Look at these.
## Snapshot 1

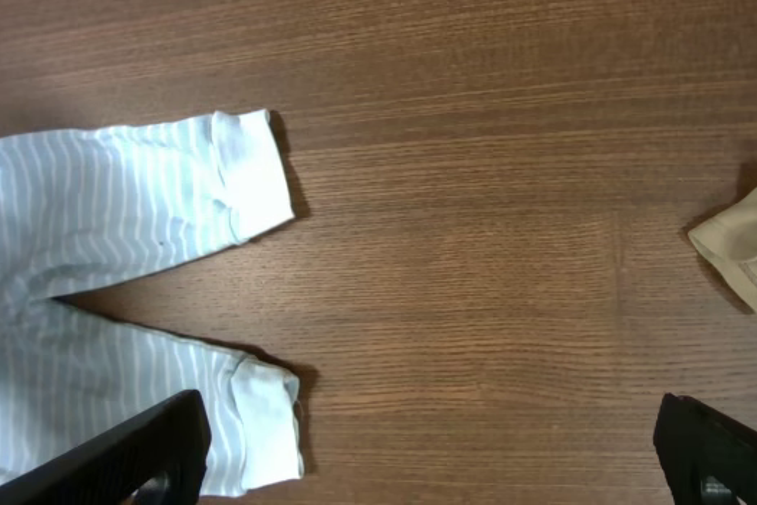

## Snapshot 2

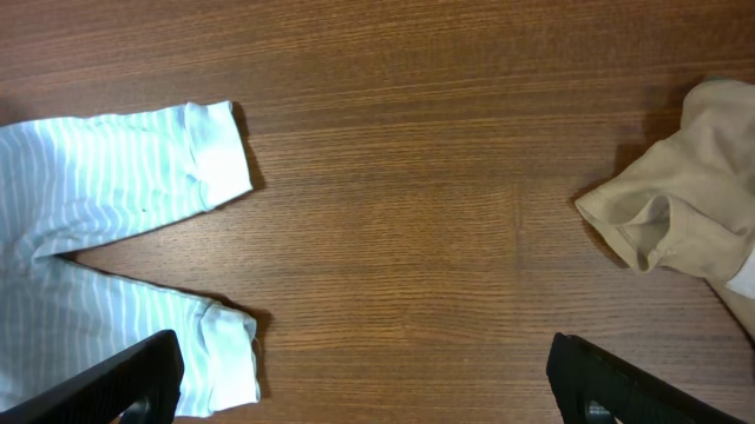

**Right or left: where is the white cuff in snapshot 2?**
left

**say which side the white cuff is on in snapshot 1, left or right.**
left

